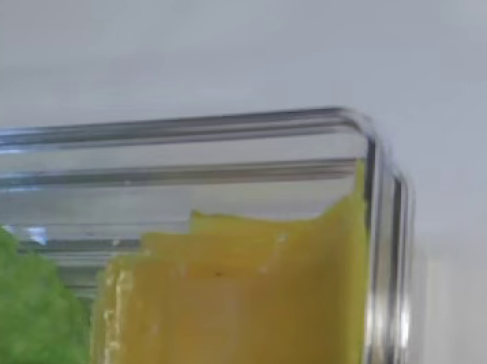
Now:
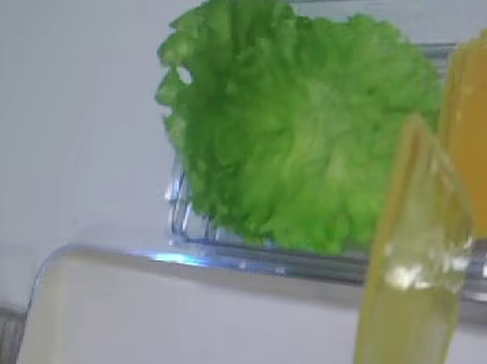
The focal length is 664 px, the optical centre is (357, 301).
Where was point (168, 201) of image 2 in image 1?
out of view
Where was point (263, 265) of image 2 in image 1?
out of view
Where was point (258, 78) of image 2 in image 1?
out of view
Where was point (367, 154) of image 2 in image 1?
out of view
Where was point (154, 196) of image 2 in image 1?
out of view
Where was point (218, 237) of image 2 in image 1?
out of view
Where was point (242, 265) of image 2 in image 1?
out of view
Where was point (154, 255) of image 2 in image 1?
out of view
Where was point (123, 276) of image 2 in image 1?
out of view
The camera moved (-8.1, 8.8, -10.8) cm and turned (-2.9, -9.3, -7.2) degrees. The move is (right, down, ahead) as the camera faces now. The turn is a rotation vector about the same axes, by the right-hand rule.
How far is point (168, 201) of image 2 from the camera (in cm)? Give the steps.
Same point in image 1: out of view, so can't triangulate
Estimated depth ≈ 38.7 cm
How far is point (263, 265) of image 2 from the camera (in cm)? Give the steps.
Same point in image 1: out of view, so can't triangulate
Estimated depth ≈ 32.6 cm
